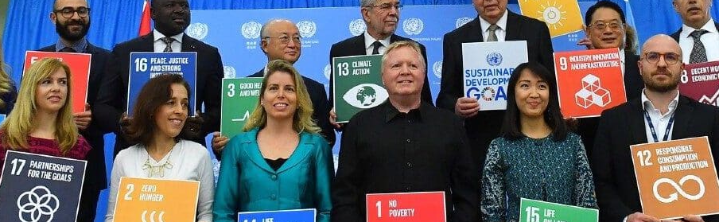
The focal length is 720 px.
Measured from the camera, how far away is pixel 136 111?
3178 millimetres

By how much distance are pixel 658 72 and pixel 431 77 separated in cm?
431

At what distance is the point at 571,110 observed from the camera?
3.17m

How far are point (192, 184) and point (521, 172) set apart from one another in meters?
1.29

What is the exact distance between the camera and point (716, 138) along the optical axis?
2.84 metres

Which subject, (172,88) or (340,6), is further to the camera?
(340,6)

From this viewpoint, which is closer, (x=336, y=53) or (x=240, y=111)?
(x=240, y=111)

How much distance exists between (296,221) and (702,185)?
153cm

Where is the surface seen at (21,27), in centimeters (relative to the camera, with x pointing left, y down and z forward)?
(373, -93, 830)

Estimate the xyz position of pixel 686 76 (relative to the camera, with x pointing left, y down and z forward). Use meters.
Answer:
(-1.55, -0.16, 3.29)

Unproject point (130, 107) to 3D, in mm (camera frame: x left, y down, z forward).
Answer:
(1090, -19, 3530)

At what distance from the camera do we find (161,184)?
2.80m

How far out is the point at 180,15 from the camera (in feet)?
13.6

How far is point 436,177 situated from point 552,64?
1079 millimetres

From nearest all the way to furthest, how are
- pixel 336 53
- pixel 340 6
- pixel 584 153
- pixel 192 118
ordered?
1. pixel 584 153
2. pixel 192 118
3. pixel 336 53
4. pixel 340 6

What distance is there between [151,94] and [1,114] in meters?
1.03

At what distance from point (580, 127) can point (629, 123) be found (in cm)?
51

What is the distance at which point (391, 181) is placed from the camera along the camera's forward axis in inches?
114

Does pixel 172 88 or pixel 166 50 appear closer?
pixel 172 88

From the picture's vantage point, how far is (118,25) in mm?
8286

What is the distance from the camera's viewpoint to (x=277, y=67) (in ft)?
10.7

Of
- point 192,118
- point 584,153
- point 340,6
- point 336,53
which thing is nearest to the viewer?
point 584,153

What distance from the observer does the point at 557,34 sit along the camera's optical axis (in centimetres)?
482
